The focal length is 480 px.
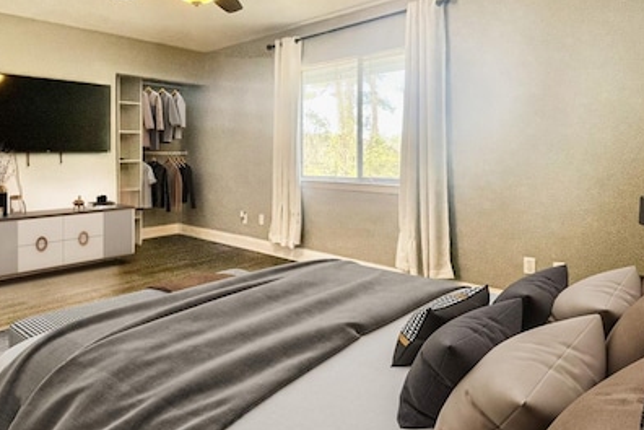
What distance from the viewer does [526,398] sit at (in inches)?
33.2

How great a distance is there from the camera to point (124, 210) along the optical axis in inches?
192

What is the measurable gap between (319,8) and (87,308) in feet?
11.5

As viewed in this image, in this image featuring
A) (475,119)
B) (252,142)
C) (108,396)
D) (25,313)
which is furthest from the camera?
(252,142)

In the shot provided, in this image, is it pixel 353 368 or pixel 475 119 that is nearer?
pixel 353 368

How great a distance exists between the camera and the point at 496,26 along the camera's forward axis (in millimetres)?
3673

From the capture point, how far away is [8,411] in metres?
1.37

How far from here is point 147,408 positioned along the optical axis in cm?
111

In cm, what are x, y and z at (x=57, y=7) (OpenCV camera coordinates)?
(-246, -193, 411)

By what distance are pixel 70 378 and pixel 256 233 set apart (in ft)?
14.5

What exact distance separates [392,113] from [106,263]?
3248mm

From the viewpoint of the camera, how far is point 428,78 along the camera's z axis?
12.8 ft

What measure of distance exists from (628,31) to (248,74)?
12.2ft

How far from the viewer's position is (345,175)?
4796 millimetres

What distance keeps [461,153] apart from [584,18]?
122cm

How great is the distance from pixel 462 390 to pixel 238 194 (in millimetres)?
5047

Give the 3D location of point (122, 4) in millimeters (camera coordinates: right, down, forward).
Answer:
(-1825, -1927, 4101)

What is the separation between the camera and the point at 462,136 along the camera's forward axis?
392cm

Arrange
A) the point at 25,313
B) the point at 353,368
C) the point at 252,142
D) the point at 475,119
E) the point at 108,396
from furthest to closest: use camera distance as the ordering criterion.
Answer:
the point at 252,142
the point at 475,119
the point at 25,313
the point at 353,368
the point at 108,396

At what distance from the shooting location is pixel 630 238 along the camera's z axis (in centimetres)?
328

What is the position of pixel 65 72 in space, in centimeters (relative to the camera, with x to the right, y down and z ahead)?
(-271, -151, 473)

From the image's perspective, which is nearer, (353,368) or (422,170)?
(353,368)
